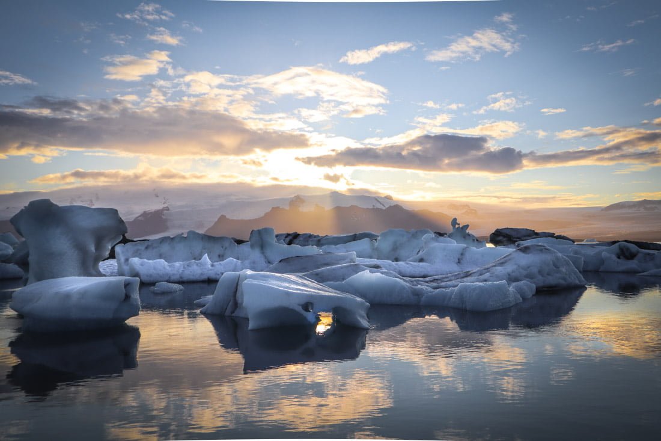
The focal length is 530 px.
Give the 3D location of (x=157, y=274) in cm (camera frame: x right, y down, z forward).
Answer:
(-508, 159, 1549)

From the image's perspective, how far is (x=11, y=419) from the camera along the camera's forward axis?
11.4 feet

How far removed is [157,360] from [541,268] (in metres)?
8.92

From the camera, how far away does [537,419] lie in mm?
3314

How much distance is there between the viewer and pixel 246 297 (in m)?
6.92

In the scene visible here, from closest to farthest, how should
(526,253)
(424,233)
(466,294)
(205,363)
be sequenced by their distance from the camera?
1. (205,363)
2. (466,294)
3. (526,253)
4. (424,233)

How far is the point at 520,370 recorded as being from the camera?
4543 millimetres

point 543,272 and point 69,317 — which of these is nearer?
point 69,317

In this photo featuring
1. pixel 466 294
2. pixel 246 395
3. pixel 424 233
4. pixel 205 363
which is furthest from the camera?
pixel 424 233

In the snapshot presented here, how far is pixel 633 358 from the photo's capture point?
5.01 m

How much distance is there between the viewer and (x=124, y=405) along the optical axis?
367 cm

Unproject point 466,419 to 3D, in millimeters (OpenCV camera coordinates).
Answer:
(852, 1242, 3309)

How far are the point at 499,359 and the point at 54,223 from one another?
8505 mm

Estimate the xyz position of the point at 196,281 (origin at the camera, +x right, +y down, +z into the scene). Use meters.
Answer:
(-3.98, 1.82, 15.72)

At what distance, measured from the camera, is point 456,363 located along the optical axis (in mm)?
4816

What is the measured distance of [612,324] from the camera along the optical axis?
22.9 ft

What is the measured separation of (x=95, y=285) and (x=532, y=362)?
18.3 ft

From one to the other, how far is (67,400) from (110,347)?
2.15 m

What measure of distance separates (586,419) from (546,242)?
19421 mm

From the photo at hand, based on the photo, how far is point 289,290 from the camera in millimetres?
6809

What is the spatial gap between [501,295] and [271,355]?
16.1 ft

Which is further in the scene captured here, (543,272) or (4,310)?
(543,272)
